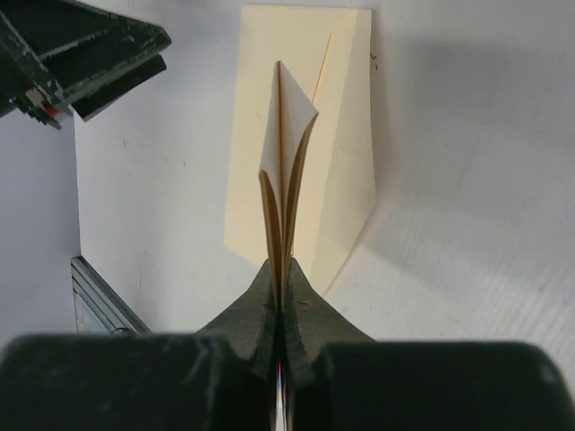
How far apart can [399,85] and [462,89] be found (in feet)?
0.125

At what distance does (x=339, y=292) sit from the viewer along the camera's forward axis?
0.304m

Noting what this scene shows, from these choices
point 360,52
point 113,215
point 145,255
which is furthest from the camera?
point 113,215

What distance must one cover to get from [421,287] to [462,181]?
75 mm

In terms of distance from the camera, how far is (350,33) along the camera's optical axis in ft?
0.834

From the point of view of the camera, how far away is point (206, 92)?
1.194 ft

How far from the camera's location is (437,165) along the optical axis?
0.234m

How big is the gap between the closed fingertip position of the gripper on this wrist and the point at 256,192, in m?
0.200

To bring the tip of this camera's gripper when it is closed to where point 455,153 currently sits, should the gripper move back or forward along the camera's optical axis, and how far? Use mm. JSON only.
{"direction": "forward", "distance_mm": 76}

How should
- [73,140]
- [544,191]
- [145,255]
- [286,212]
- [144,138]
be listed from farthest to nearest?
[73,140]
[145,255]
[144,138]
[544,191]
[286,212]

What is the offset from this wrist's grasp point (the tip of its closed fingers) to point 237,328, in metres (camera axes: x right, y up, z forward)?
(-0.008, -0.004, -0.070)

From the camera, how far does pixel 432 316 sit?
0.255 meters

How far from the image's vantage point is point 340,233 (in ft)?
0.957

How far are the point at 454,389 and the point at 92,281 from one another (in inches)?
29.75

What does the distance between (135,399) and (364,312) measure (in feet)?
0.908

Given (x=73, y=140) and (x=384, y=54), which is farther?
(x=73, y=140)

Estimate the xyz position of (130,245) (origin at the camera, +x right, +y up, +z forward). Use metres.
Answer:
(-0.221, -0.042, 0.544)

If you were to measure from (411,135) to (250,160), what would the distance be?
0.149 m

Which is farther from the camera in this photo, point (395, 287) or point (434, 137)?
point (395, 287)

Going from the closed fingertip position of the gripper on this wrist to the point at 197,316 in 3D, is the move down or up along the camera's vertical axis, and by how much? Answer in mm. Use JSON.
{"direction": "down", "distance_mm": 101}

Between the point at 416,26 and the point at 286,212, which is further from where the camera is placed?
the point at 416,26

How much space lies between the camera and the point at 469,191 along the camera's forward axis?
0.735 ft

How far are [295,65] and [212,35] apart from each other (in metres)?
0.101

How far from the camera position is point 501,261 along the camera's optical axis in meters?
0.220

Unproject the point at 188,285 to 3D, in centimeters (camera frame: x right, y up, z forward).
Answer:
(-11.8, -8.4, 45.9)

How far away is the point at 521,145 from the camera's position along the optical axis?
0.202 metres

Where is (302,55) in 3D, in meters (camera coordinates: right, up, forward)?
(0.011, 0.117, 0.283)
